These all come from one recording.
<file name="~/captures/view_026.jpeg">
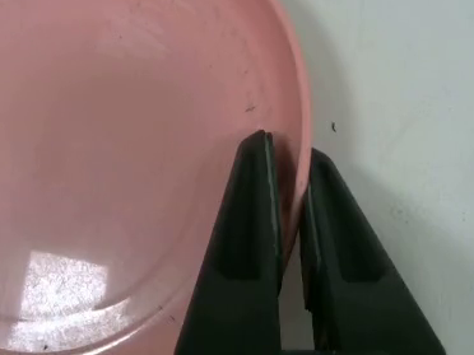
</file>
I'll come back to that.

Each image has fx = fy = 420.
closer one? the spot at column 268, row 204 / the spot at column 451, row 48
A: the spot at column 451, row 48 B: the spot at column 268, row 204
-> B: the spot at column 268, row 204
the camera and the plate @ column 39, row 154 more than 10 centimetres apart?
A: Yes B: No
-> A: Yes
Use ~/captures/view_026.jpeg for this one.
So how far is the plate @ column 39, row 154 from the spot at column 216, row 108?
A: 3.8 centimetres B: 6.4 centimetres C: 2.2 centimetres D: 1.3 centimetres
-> B: 6.4 centimetres
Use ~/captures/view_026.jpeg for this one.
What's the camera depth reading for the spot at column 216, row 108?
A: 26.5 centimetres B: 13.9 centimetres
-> B: 13.9 centimetres
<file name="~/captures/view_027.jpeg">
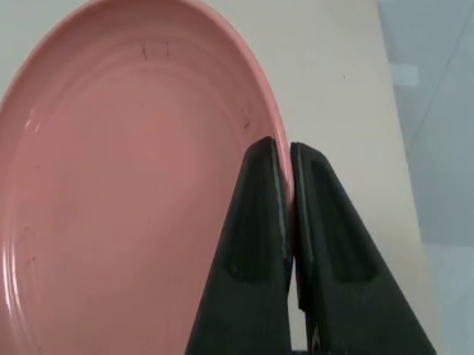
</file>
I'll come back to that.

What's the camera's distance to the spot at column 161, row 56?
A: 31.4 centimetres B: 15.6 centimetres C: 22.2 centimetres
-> B: 15.6 centimetres
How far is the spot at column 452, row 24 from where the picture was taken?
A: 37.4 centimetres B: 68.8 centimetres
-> B: 68.8 centimetres
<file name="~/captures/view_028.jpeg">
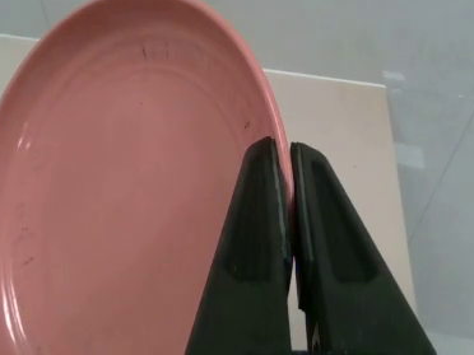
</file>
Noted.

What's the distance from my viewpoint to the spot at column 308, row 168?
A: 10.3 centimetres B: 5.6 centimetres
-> A: 10.3 centimetres
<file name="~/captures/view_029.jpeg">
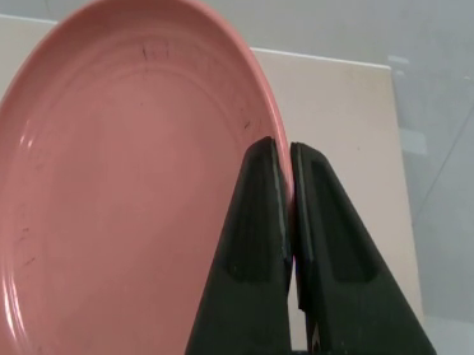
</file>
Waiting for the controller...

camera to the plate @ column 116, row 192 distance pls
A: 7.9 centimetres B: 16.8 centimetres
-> B: 16.8 centimetres
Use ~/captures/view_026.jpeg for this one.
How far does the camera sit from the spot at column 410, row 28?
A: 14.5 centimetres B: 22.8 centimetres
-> A: 14.5 centimetres
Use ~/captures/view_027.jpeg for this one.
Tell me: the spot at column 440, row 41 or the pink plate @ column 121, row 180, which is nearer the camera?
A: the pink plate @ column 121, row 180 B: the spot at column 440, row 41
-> A: the pink plate @ column 121, row 180
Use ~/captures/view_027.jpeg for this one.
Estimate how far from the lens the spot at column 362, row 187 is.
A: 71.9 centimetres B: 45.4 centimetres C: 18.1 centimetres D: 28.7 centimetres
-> B: 45.4 centimetres
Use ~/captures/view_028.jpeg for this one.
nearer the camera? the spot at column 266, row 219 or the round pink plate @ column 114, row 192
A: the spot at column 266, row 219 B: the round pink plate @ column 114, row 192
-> A: the spot at column 266, row 219
